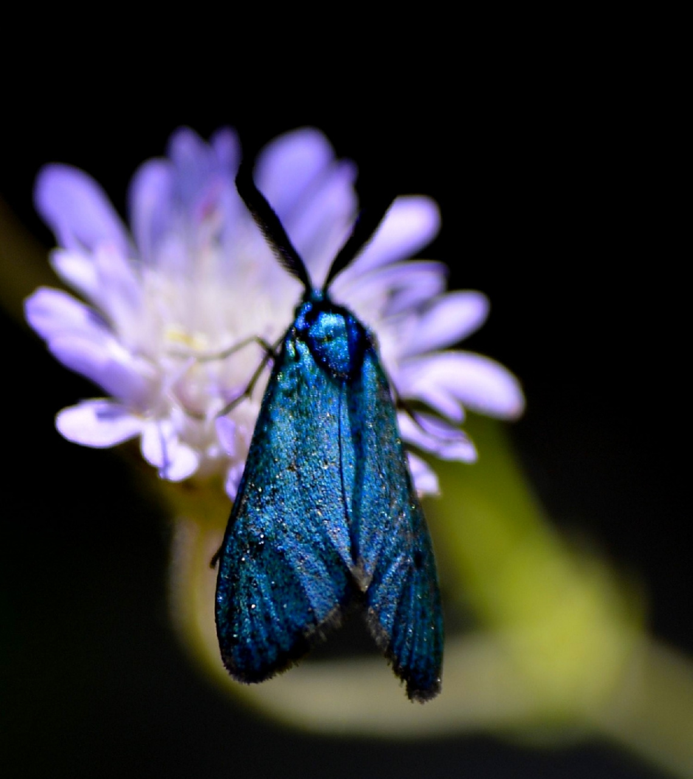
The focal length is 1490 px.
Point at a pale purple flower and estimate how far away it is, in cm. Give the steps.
Position in the image: (240, 300)
Endpoints: (41, 288), (517, 381)
Span in pixels = sqrt((517 - 41)^2 + (381 - 288)^2) = 485 px
Real span ≈ 1.8 cm
Distance from the camera = focal length * real span / span in pixels = 1490 * 1.8 / 485 = 5.5 cm
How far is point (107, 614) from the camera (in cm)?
6.6
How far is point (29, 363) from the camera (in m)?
0.07
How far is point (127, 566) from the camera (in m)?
0.07
